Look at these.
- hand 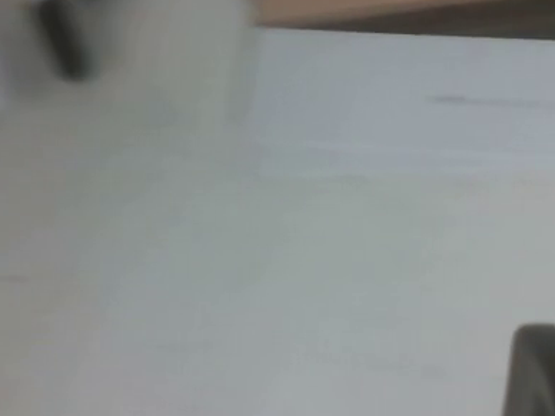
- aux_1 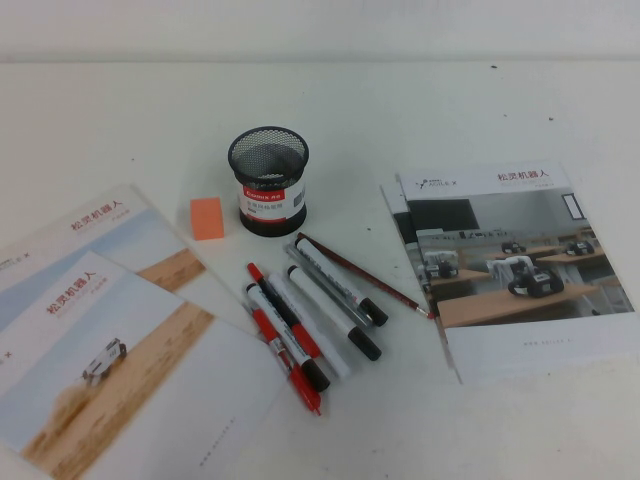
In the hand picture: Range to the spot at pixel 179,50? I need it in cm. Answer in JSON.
{"result_cm": 38.1}
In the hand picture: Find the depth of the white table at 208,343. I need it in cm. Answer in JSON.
{"result_cm": 37.0}
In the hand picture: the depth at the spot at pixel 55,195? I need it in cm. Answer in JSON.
{"result_cm": 38.2}
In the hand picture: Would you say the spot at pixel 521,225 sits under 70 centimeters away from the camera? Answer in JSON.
{"result": true}
